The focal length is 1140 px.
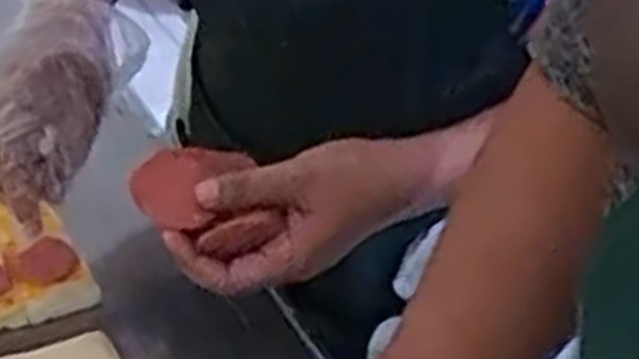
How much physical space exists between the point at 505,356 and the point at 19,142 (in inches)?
13.68

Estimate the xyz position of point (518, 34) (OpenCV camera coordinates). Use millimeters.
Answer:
(107, -78, 632)

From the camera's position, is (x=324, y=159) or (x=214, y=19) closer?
(x=324, y=159)

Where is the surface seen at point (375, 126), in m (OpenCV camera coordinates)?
(0.032, -0.031, 0.665)

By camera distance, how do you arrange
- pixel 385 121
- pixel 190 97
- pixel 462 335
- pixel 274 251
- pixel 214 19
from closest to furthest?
pixel 462 335, pixel 274 251, pixel 385 121, pixel 214 19, pixel 190 97

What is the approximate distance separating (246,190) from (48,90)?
153 millimetres

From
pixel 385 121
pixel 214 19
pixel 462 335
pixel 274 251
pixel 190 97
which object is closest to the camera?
pixel 462 335

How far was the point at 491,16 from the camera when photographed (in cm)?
65.0

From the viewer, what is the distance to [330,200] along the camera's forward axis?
602mm

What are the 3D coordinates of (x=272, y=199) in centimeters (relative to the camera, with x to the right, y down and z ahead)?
(-2.5, 1.1, 60.0)

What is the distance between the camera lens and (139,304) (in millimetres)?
952

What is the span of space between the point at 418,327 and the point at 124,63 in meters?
0.355

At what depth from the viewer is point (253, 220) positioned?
1.971 ft

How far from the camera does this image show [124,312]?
37.22 inches

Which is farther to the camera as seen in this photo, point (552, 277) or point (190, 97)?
point (190, 97)

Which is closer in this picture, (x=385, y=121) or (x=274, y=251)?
(x=274, y=251)

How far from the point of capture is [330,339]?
0.781 meters

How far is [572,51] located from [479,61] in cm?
20.6

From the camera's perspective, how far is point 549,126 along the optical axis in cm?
47.1

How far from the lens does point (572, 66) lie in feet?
1.494

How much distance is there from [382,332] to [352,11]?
0.235 m

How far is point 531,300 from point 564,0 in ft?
0.387

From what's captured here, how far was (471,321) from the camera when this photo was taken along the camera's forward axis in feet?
1.459
